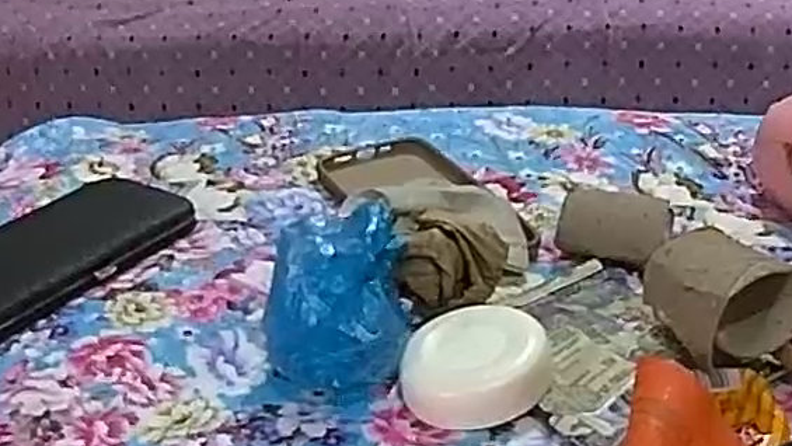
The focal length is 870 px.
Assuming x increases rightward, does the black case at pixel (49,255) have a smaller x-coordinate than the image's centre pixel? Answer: yes
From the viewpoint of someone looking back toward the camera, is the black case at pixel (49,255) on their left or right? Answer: right
